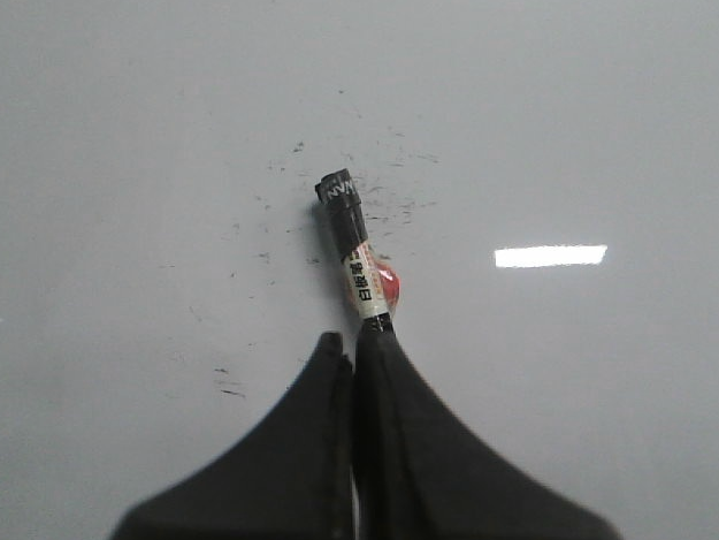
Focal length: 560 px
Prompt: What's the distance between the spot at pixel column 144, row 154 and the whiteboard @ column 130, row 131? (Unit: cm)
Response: 1.6

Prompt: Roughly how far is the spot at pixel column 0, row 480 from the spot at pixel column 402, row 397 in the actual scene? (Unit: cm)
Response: 32.3

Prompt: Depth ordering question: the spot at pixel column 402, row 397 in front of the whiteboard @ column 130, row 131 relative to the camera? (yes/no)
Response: Yes.

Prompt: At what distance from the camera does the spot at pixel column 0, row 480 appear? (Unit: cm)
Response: 32.1

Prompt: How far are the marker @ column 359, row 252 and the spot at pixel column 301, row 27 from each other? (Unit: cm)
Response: 14.2

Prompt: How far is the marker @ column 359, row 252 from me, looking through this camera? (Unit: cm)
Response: 29.5

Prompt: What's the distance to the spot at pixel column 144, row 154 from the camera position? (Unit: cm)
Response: 32.8

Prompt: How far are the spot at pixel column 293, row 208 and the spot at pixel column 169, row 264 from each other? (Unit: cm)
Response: 7.8

